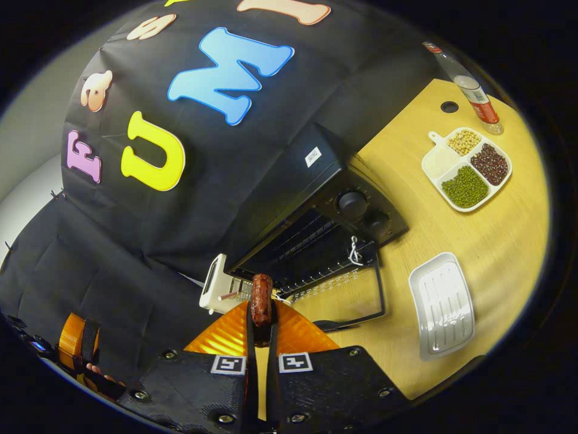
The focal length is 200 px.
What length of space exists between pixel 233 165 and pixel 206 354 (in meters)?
0.594

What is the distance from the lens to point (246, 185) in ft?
2.042

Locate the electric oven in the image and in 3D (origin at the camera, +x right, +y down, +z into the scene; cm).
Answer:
(317, 199), at (3.7, -2.6, 24.4)

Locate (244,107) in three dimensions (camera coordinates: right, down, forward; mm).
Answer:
(-110, -347, 446)

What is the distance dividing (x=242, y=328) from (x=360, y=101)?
0.563 meters

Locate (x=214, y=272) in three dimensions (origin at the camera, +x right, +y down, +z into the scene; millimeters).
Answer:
(-244, 214, 587)

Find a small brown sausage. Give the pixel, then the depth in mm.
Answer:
(261, 299), 109 mm

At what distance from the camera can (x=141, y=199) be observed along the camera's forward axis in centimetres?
64.3

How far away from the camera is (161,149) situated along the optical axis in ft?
1.702

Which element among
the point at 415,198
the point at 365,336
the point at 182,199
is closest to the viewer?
the point at 365,336

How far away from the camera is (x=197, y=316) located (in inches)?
35.39

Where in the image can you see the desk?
(474, 241)

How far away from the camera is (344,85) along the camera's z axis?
1.238 ft

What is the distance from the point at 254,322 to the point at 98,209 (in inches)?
41.98

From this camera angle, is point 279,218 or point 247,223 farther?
point 247,223

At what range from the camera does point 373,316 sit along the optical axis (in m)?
0.240

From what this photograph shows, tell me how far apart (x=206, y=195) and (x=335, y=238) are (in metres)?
0.487

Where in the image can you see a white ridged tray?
(441, 304)

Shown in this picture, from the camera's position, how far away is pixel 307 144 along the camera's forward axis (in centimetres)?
32.6

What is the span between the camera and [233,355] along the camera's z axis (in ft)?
0.211

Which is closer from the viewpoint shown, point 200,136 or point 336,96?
point 336,96

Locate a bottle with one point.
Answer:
(474,96)
